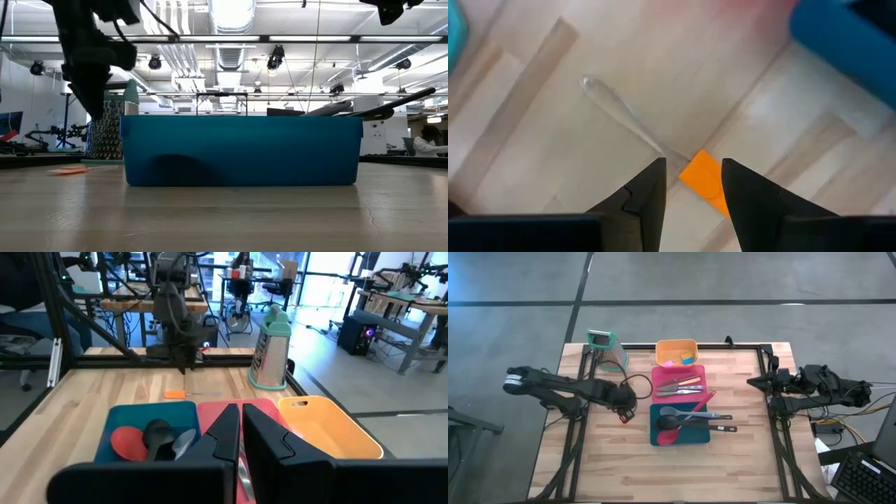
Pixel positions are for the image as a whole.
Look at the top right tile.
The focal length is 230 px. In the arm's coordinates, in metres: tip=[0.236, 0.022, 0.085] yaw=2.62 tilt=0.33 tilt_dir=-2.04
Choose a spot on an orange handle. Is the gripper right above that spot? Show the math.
Orange handle: pixel (706, 180)
Going straight down, the gripper lands at: (688, 148)
Offset right in the picture ~ 0.015 m
Offset up in the picture ~ -0.028 m
Picture right, in the arm's axes = (cos(yaw), sin(yaw)) = (cos(2.62), sin(2.62)) = (-0.867, 0.498)
Picture up, in the arm's axes = (-sin(yaw), cos(yaw)) = (-0.498, -0.867)
Move = offset right * picture right + offset up * picture up = 0.015 * (-0.867, 0.498) + (-0.028) * (-0.498, -0.867) = (0.001, 0.032) m
New position = tip + move = (0.236, 0.022) + (0.001, 0.032) = (0.237, 0.054) m
Length of the move = sqrt(0.001**2 + 0.032**2) = 0.032 m
Lined up (within 0.02 m)? 0.032 >= 0.02, so no
